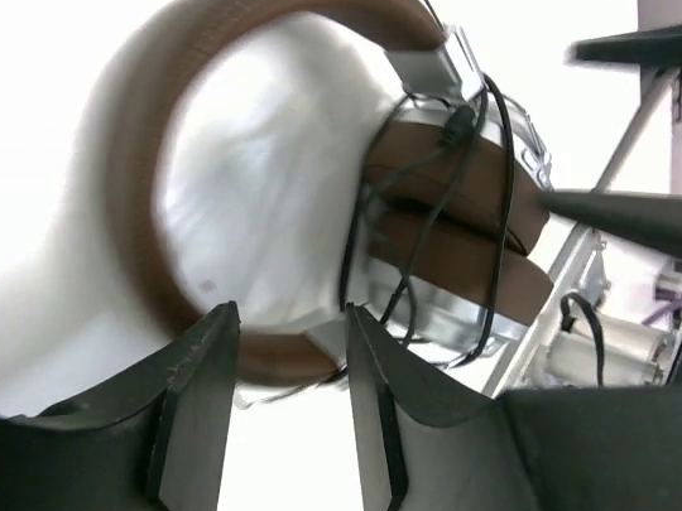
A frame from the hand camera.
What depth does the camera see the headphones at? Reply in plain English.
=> Estimated at 18.5 centimetres.
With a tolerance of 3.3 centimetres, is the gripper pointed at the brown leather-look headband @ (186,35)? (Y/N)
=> N
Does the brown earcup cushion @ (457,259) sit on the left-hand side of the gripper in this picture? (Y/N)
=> N
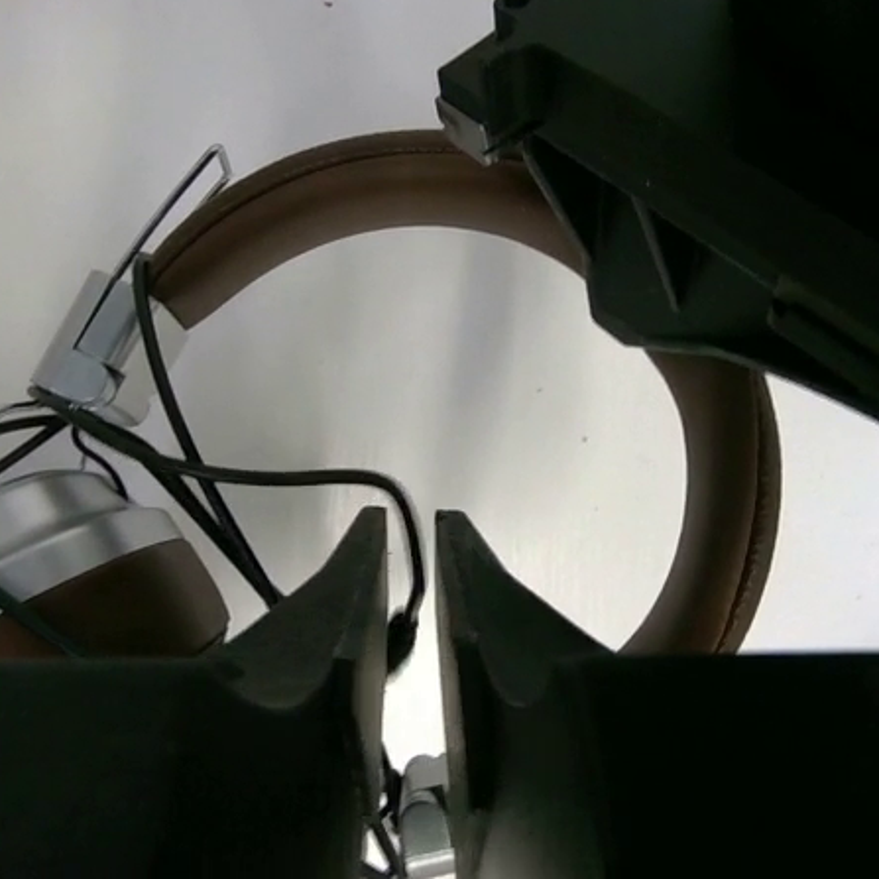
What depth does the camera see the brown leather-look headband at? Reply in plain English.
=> Estimated at 15.1 centimetres.
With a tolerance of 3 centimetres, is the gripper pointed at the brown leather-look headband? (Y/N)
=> N
